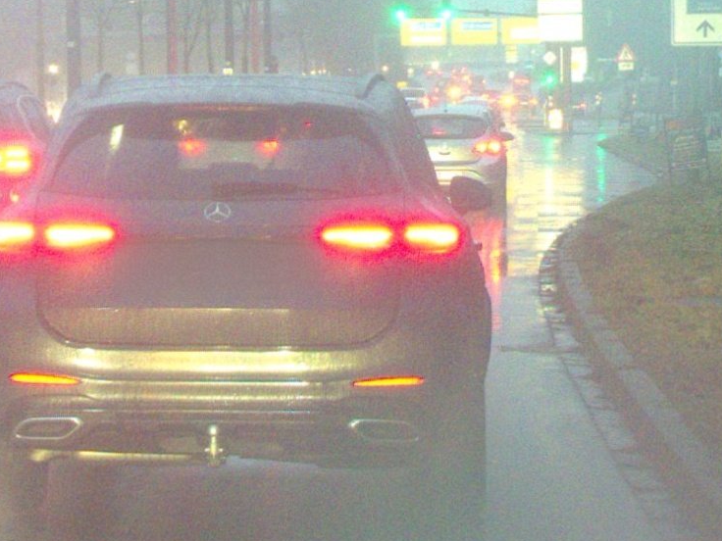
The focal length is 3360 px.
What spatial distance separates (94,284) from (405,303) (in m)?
1.02

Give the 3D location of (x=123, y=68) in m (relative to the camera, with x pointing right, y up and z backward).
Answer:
(-0.78, 0.66, -11.00)

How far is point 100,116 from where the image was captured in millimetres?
10973

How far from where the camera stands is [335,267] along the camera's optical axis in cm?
1102

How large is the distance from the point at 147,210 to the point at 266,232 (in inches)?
15.6

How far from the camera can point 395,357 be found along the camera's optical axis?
36.0ft

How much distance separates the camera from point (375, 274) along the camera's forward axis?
36.2 ft

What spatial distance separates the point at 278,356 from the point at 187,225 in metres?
0.52

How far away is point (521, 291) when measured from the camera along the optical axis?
11.0 m

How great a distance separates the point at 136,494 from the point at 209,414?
360 mm

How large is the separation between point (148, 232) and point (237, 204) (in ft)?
1.01

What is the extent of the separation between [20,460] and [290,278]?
1.06 metres

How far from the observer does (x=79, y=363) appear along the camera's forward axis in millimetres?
10974

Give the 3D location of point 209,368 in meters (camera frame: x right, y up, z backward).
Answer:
(-0.50, -0.32, -11.02)

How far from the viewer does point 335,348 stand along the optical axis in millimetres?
11005

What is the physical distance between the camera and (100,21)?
36.0ft

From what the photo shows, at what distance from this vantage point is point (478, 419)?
11.0 m

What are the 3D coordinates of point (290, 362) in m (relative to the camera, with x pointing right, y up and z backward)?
(-0.23, -0.30, -10.99)
